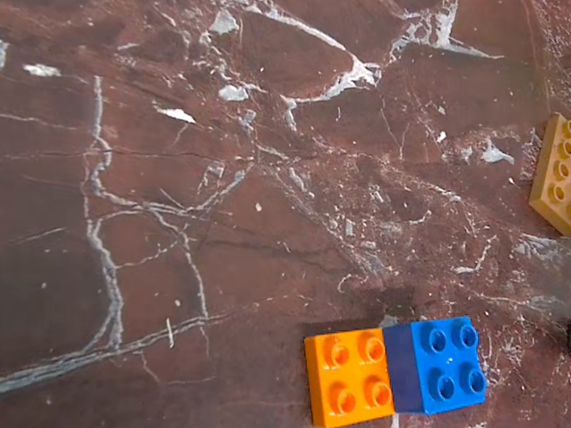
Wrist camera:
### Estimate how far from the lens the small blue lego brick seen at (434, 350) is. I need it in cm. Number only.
20.5

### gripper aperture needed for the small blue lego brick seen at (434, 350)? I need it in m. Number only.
0.036

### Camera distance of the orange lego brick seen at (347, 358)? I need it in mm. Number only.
208

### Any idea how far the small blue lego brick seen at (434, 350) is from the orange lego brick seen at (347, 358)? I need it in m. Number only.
0.033

